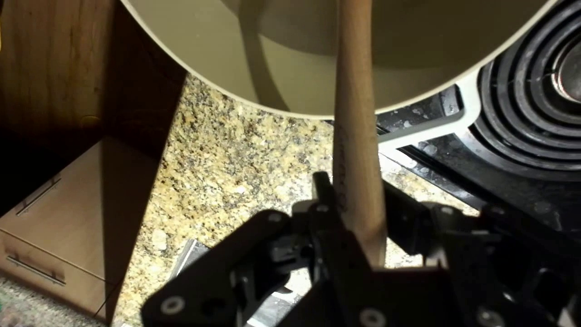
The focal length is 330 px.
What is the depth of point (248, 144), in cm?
45.8
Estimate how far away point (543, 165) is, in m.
0.305
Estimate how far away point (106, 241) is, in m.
1.285
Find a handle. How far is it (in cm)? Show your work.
Pixel: (11, 259)
Opposite edges: (7, 256), (63, 286)
Size in pixels = √((63 − 7)² + (286 − 256)²) = 64 px
Real size ≈ 20.8 cm
Depth = focal length × real size ÷ size in pixels = 330 × 20.8 ÷ 64 = 107.2 cm
